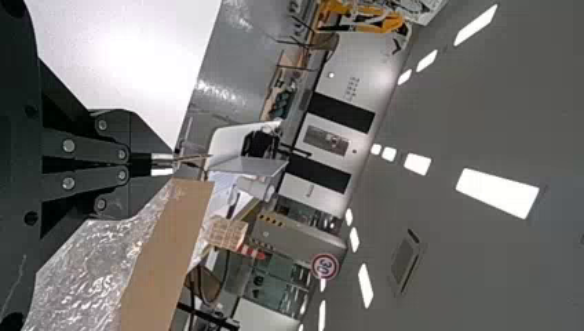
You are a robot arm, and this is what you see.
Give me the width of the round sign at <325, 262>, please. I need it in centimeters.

43.4 centimeters

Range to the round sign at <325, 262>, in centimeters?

495.7 centimeters

